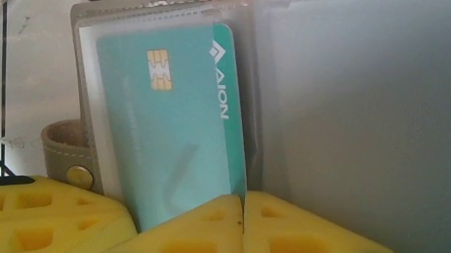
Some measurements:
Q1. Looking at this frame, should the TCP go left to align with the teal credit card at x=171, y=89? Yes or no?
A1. yes

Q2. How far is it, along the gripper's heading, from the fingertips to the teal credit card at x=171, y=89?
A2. 0.021 meters

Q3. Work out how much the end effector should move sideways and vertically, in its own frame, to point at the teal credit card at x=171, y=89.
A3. left 0.019 meters, up 0.023 meters

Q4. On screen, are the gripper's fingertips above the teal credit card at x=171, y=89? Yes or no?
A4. no

